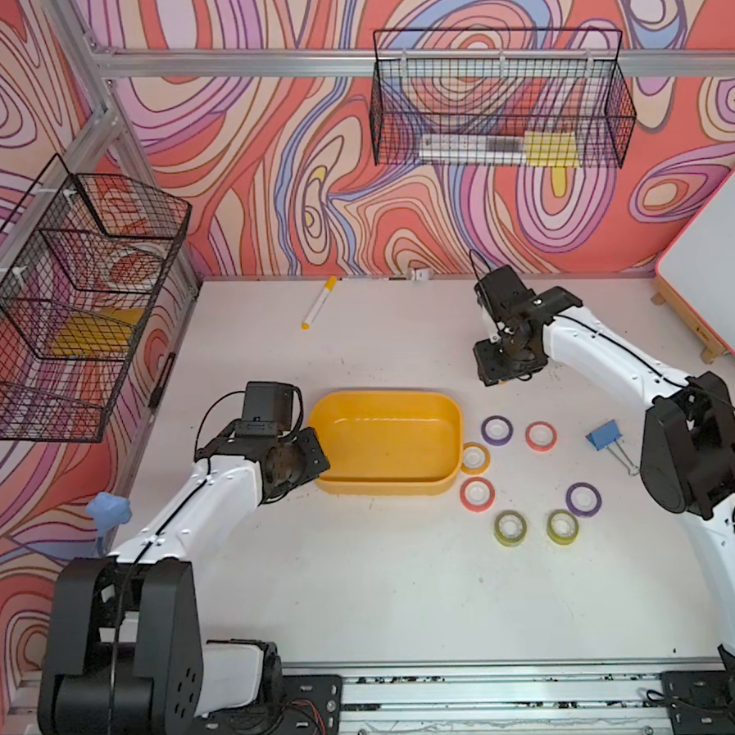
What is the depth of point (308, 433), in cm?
82.2
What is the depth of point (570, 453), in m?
0.976
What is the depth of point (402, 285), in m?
1.243
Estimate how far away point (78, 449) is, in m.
0.900
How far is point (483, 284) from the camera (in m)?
0.838
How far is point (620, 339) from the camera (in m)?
0.679
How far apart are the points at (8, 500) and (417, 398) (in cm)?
56.5
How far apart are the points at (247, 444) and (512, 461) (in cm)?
46.3
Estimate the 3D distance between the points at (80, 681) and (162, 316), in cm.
84.2
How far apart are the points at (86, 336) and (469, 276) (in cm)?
72.4
